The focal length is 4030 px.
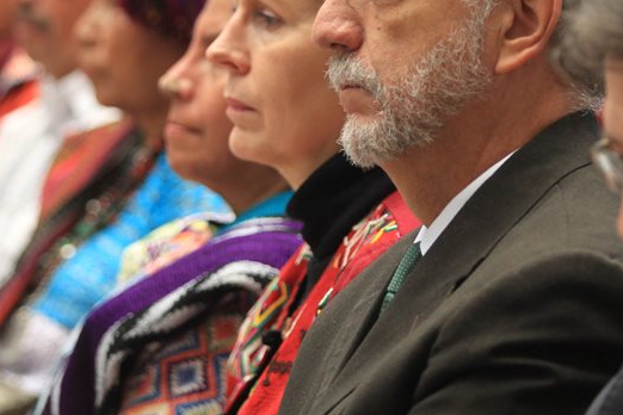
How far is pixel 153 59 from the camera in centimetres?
767

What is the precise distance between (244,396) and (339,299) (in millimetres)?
443

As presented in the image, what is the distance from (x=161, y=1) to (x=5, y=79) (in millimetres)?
2850

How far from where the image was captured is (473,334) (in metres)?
4.35

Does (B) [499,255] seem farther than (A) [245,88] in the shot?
No

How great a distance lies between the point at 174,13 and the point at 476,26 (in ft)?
8.98

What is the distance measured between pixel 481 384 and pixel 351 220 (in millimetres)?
1594

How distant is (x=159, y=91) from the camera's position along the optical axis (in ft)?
25.2

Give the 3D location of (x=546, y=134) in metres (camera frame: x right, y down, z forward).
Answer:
(0.29, -0.09, 5.00)

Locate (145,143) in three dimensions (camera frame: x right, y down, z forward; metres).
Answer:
(-0.33, -0.13, 8.09)

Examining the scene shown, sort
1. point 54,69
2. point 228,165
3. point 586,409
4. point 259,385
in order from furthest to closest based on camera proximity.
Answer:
point 54,69 → point 228,165 → point 259,385 → point 586,409

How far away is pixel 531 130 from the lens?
5083 millimetres

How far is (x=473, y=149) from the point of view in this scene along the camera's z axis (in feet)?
16.6

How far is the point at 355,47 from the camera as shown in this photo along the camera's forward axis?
17.2 feet

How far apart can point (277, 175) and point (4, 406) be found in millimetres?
1206

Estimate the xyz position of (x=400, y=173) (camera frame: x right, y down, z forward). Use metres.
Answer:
(0.11, -0.04, 5.10)

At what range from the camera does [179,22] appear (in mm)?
7684

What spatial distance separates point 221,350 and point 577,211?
6.22 ft

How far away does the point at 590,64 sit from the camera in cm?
399

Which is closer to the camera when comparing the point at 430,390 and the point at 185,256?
the point at 430,390

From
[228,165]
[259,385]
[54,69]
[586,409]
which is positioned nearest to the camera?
[586,409]

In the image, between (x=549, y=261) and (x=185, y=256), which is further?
(x=185, y=256)

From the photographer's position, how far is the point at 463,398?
14.1 ft
